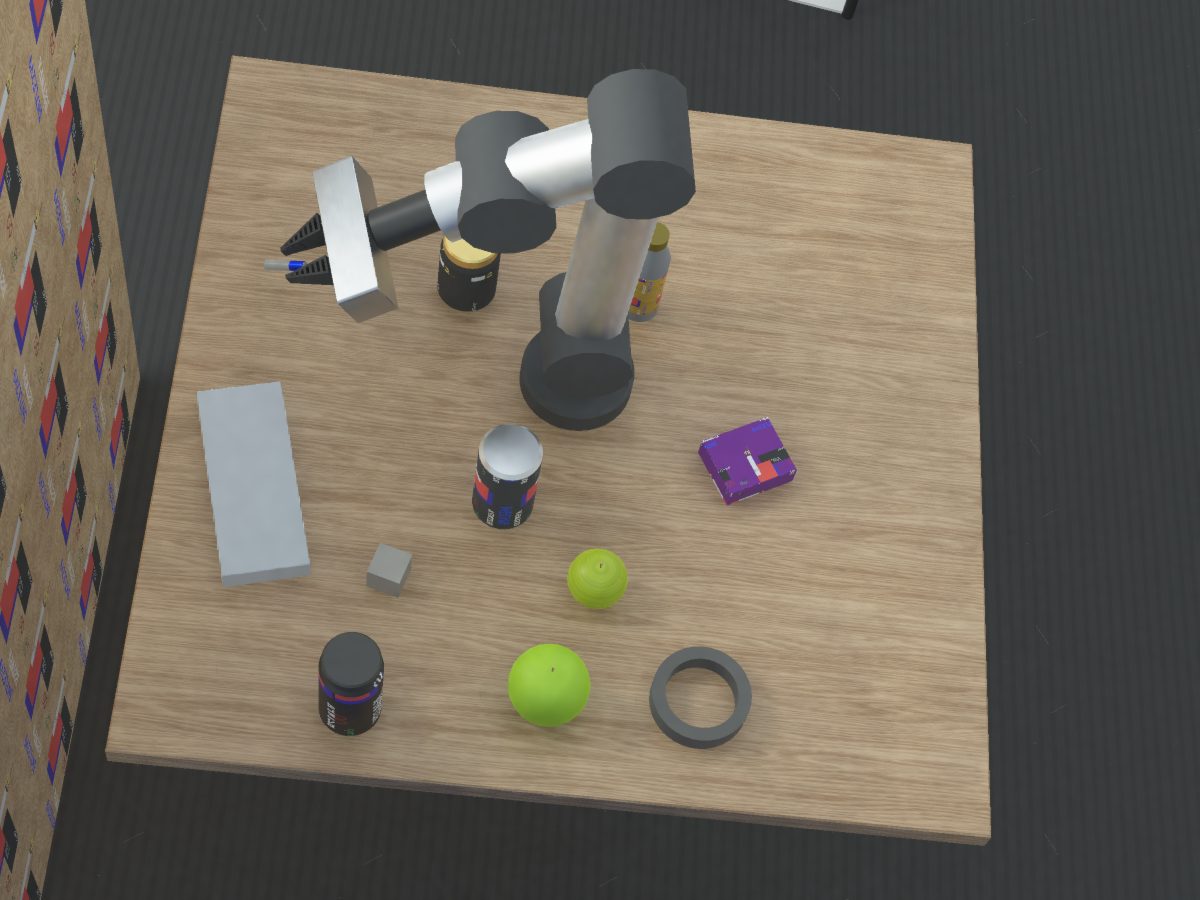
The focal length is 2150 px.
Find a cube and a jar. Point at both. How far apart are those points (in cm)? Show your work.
Cube: pixel (389, 570), depth ≈ 222.1 cm
Jar: pixel (466, 275), depth ≈ 235.0 cm
Gap in the image plane ≈ 32.3 cm
Depth gap = 235.0 - 222.1 = 12.9 cm
Straight-line distance = sqrt(gap in the image plane^2 + depth gap^2) = sqrt(32.3^2 + 12.9^2) = 34.8 cm
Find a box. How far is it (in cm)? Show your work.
Position in the image: (252, 484)
Edges: (209, 489), (295, 477)
Size in the image = sqrt((295 - 209)^2 + (489 - 477)^2) = 87 px
Actual size ≈ 9.0 cm
Depth = focal length * actual size / size in the image = 2150 * 9.0 / 87 = 222.4 cm
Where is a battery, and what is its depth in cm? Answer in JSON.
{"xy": [283, 265], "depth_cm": 214.7}
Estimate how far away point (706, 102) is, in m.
3.63
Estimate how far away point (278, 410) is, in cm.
230.3
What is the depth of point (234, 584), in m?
2.23
